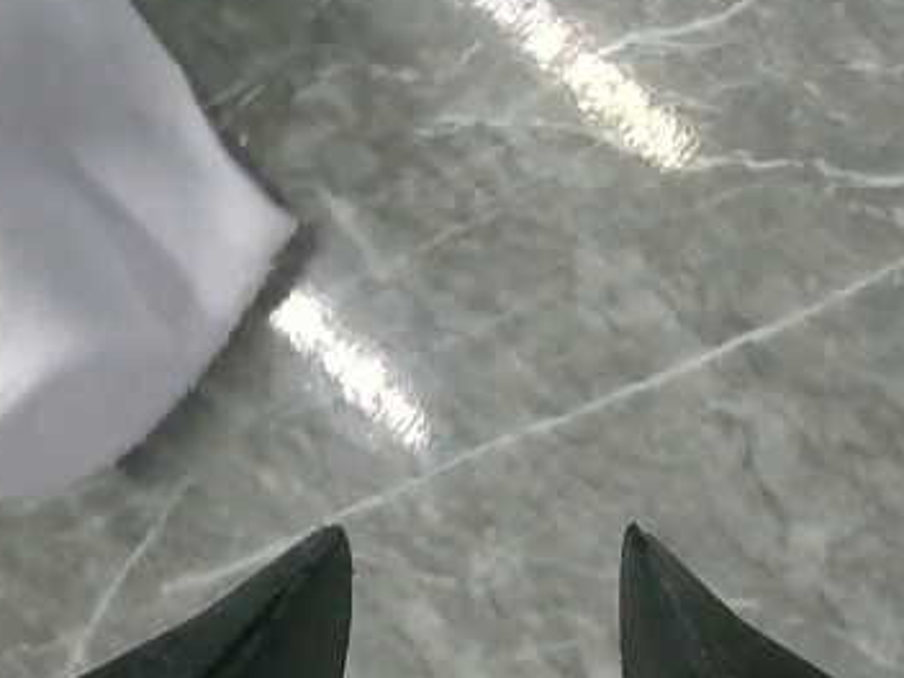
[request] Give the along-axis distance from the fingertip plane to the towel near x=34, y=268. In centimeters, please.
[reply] Roughly 16.8 cm.
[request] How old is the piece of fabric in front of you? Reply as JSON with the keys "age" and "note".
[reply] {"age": null, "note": "The fabric's age can't be told from the photo."}
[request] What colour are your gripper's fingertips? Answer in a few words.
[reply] Black or dark grey.
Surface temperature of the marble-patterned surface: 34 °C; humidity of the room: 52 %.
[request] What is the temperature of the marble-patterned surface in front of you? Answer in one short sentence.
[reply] The marble-patterned surface is at 34 °C.
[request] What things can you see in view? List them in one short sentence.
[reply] I can see a pale piece of fabric, a shiny marble-patterned surface with light reflections, and my two gripper fingertips.
